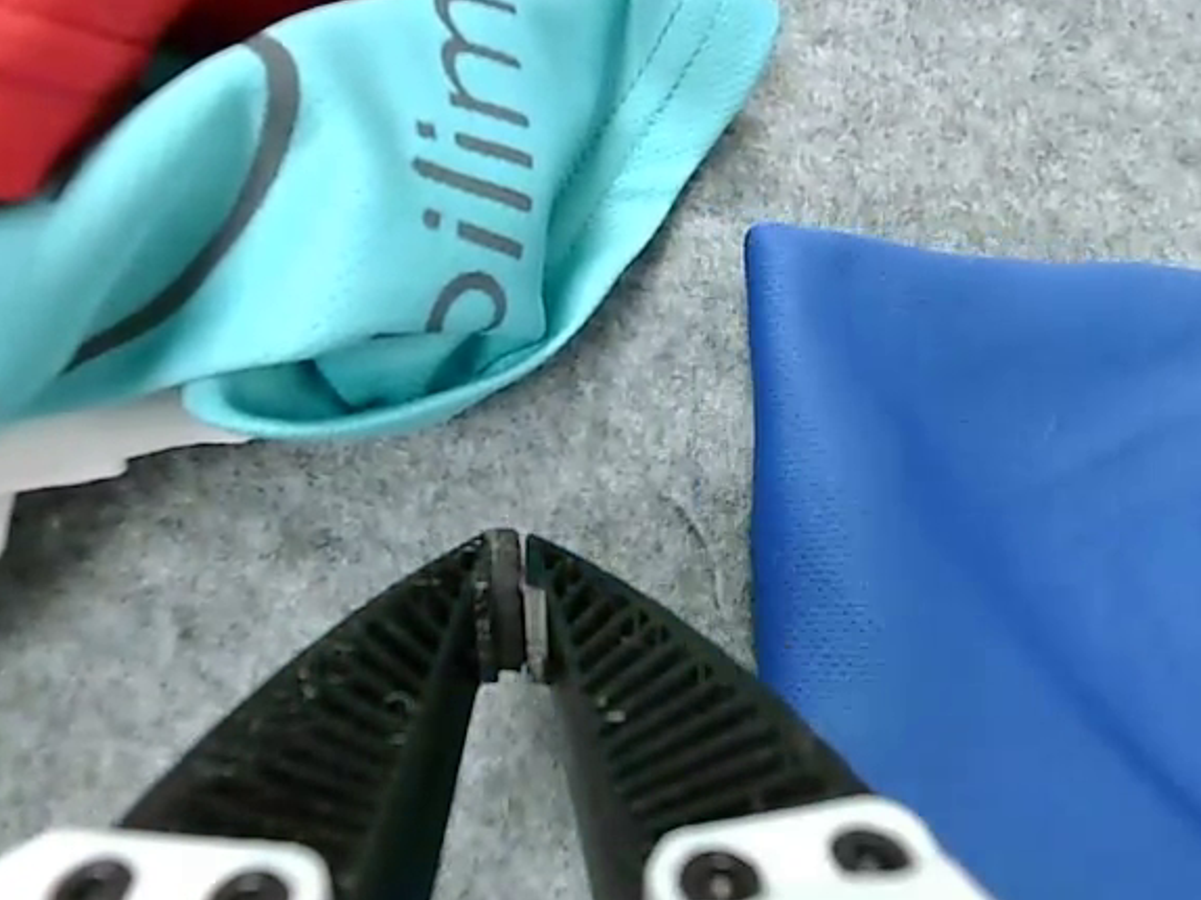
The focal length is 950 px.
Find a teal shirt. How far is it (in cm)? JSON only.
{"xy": [363, 216], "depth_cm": 11.6}
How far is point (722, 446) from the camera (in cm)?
17.0
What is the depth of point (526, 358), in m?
0.150
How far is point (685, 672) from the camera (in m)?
0.100
